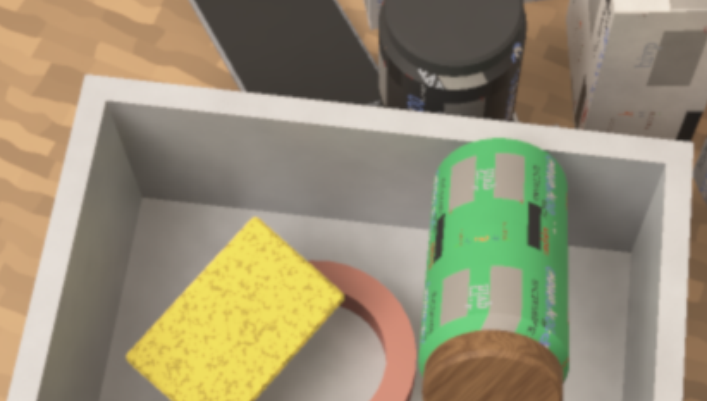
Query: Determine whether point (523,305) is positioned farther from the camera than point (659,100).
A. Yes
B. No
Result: B
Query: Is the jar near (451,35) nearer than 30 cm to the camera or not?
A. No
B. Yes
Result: A
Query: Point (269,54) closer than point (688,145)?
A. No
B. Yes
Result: A
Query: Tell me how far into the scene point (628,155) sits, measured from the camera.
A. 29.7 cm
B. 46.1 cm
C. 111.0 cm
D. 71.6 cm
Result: D
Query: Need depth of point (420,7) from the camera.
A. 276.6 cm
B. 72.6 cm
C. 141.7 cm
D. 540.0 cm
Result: B
